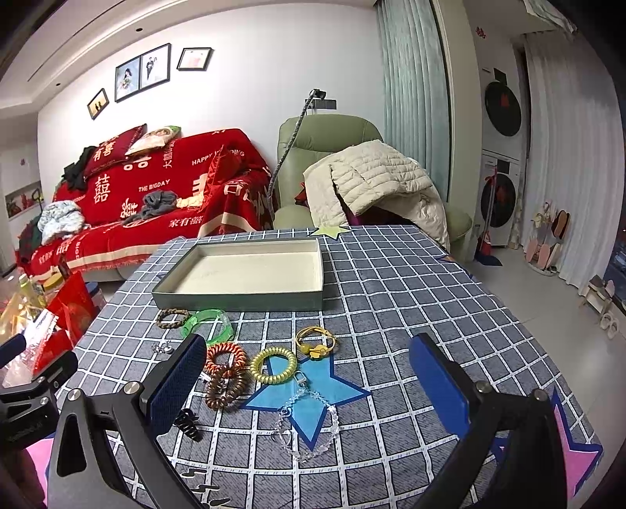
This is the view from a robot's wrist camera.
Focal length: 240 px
point [379, 320]-point [448, 451] closer to camera:
point [448, 451]
point [261, 112]-point [430, 93] closer to camera:
point [430, 93]
point [225, 125]-point [366, 408] closer to camera:
point [366, 408]
point [161, 154] z distance from camera:
150.5 cm
